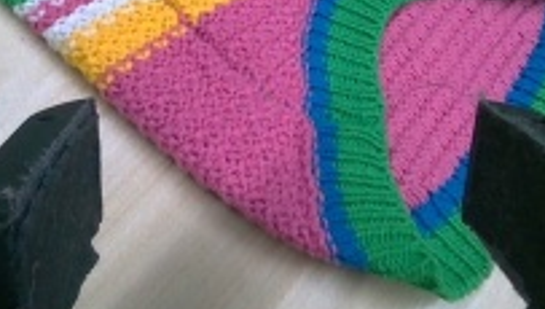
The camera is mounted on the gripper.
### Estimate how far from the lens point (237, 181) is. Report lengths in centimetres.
Roughly 14.0 cm.

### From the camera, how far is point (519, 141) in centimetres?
Roughly 9.0 cm.

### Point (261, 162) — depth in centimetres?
Roughly 14.3 cm.

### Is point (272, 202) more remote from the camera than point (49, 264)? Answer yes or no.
Yes.

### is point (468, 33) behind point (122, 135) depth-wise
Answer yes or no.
Yes.

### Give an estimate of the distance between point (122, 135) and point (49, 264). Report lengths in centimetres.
Roughly 7.2 cm.

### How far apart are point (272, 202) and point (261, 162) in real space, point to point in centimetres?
Roughly 1.0 cm.

